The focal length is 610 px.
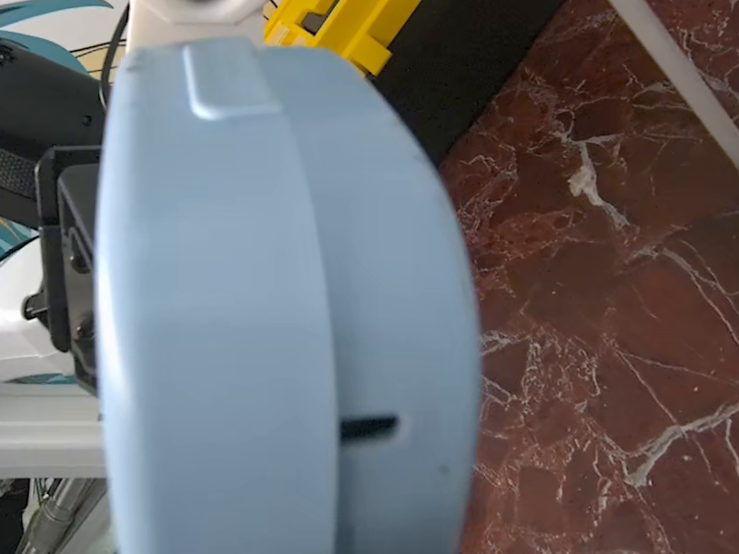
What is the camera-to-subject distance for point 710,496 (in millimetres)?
359

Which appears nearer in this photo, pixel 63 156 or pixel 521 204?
pixel 63 156

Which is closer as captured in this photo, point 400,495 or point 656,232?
point 400,495

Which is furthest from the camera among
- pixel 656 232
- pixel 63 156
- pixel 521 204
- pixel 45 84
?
pixel 521 204

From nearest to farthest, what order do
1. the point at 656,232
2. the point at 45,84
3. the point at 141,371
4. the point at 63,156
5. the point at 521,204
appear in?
the point at 141,371 → the point at 63,156 → the point at 45,84 → the point at 656,232 → the point at 521,204

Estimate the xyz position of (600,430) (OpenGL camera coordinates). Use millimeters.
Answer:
(136, -85, -409)

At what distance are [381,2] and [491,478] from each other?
1.148 feet

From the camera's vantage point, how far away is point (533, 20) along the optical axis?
0.575 metres

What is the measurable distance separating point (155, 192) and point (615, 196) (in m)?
0.452

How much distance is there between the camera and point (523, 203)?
523 millimetres

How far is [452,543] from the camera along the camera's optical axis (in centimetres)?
7.5

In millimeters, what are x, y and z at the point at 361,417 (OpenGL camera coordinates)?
(-1, -14, -67)

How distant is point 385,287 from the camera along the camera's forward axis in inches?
2.68

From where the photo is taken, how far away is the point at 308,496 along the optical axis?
0.065 metres

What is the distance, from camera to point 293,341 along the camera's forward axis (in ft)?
0.206

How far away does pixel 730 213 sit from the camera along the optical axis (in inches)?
16.10

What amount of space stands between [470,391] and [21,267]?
1.060ft

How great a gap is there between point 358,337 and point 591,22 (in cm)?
56.6

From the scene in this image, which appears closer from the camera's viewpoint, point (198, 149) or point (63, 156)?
point (198, 149)

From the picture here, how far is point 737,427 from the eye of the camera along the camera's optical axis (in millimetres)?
362

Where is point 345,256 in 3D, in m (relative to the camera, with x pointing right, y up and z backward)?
(-0.003, 0.002, -0.067)
